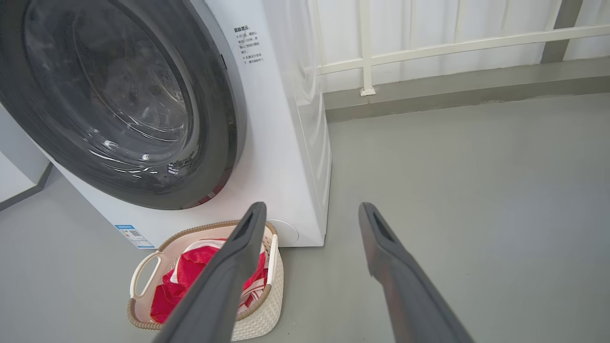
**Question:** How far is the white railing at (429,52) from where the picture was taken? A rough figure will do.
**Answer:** Roughly 106cm.

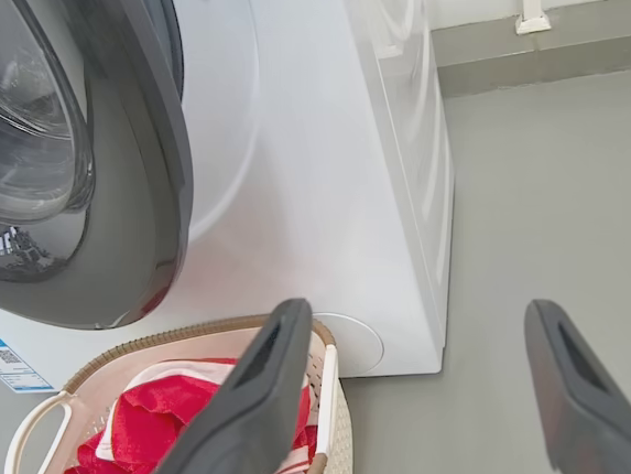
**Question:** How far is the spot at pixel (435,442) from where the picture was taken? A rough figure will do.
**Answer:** Roughly 54cm.

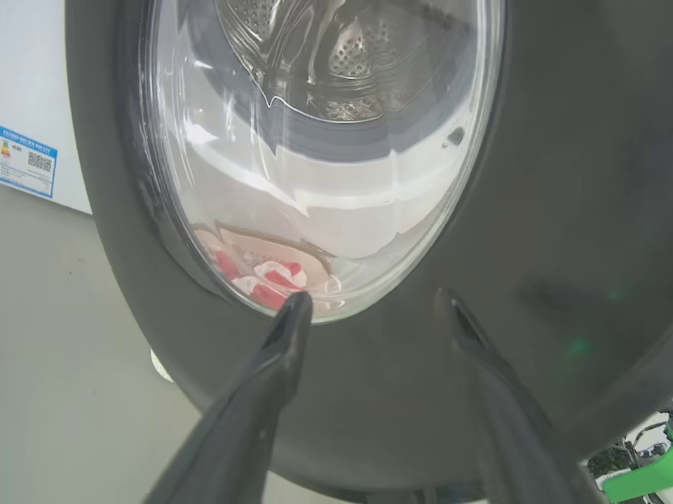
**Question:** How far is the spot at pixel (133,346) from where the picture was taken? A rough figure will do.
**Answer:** Roughly 54cm.

